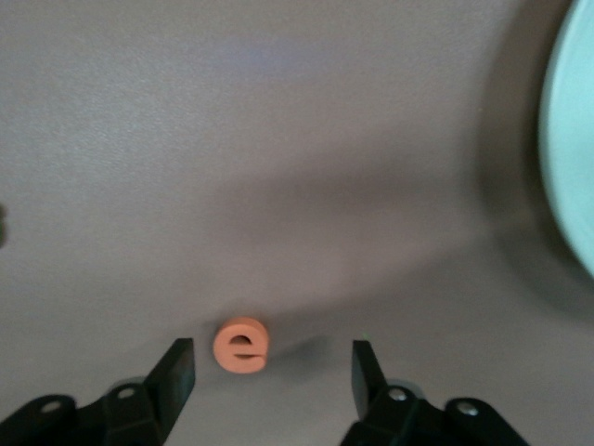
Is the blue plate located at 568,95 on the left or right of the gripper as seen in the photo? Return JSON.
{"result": "right"}
